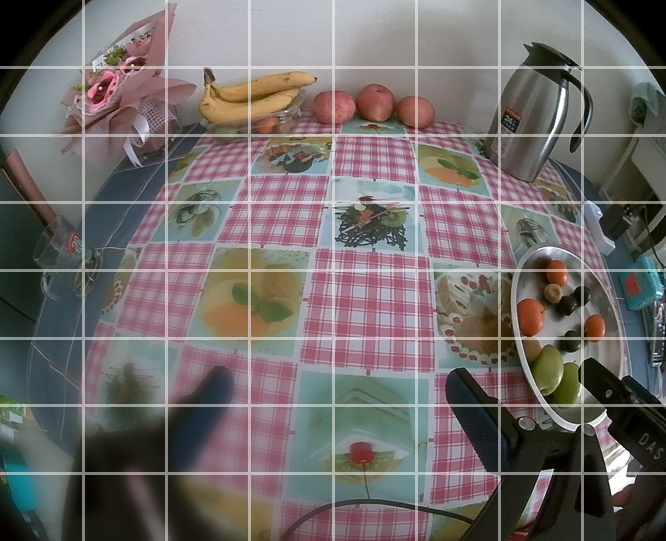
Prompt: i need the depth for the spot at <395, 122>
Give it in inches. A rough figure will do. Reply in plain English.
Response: Approximately 16 inches.

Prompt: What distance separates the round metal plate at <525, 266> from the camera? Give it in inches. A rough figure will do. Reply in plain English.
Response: About 9 inches.

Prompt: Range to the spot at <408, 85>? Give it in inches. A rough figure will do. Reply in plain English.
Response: The depth is 15 inches.

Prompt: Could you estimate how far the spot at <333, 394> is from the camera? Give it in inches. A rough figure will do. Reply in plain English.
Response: Roughly 8 inches.

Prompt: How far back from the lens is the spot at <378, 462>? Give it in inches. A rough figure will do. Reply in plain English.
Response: The depth is 7 inches.

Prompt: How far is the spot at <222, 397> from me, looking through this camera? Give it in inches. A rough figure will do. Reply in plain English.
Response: 4 inches.

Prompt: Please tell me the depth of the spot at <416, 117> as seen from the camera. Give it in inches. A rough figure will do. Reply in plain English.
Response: It's roughly 15 inches from the lens.

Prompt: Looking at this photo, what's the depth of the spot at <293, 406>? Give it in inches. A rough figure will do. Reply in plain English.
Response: Its depth is about 8 inches.

